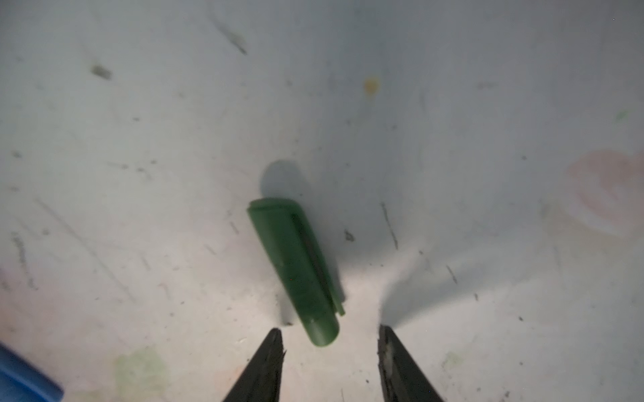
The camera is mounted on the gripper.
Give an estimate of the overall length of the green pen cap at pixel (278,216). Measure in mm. Roughly 57 mm at its longest.
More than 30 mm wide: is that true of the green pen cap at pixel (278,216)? no
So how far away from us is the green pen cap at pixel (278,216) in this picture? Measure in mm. Its depth is about 74 mm.
